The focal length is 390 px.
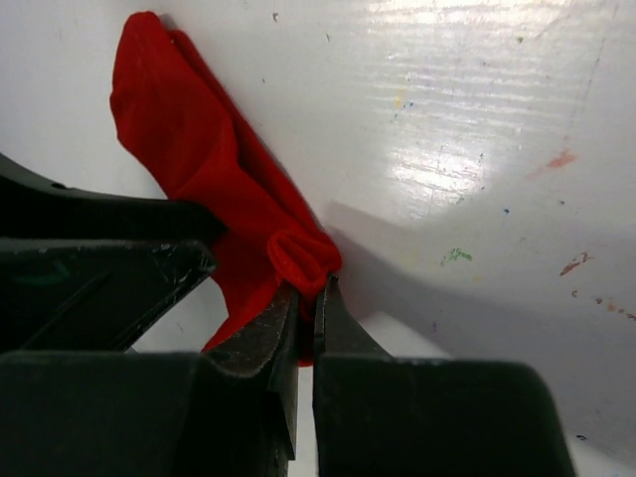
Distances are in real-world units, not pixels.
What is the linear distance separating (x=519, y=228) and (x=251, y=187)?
100mm

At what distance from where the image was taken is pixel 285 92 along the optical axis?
0.144 m

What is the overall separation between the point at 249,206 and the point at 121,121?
10.6 cm

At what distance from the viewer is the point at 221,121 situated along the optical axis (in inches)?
6.42

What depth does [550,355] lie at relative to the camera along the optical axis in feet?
0.367

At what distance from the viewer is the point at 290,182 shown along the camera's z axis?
15.8 centimetres

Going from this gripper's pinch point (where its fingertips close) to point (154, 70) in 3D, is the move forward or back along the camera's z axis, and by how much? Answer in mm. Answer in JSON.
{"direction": "forward", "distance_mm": 25}

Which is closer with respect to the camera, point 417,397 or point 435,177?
point 417,397

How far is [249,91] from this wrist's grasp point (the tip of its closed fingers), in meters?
0.081

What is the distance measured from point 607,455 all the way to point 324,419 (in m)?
0.123

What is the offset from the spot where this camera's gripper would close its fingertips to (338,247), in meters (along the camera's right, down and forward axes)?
(0.010, -0.014, 0.004)

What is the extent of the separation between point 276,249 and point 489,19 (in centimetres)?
9.7

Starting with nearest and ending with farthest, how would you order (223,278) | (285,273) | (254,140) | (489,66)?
1. (489,66)
2. (285,273)
3. (254,140)
4. (223,278)

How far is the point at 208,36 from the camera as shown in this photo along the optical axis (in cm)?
16.1

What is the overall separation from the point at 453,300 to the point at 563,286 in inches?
1.31

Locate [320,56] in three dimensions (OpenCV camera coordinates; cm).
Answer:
(-0.2, -6.0, 12.9)

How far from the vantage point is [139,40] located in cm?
17.9

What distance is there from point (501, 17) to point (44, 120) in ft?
1.226

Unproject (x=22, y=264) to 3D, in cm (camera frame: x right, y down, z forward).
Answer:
(-10.0, 0.9, 12.7)

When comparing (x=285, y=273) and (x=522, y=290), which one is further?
(x=285, y=273)

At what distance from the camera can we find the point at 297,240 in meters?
0.147

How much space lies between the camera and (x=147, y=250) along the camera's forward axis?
13.7 cm

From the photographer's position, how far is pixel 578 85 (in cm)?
8.7

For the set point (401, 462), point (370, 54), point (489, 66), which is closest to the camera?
point (401, 462)

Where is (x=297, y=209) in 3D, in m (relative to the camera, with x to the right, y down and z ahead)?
(-0.011, -0.011, 0.156)

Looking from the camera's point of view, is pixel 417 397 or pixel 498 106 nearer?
pixel 417 397

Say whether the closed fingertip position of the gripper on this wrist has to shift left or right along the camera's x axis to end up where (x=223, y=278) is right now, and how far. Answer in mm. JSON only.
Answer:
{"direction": "left", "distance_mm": 46}
